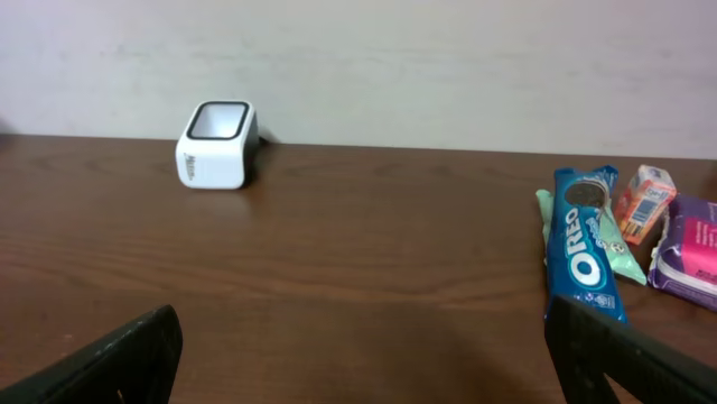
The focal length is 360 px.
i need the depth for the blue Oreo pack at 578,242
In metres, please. ~0.324 m
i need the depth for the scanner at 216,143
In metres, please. ~0.463 m
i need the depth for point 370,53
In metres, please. ~0.528 m
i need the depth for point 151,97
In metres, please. ~0.578 m
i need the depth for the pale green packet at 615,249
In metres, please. ~0.343 m
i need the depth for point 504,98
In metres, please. ~0.561 m
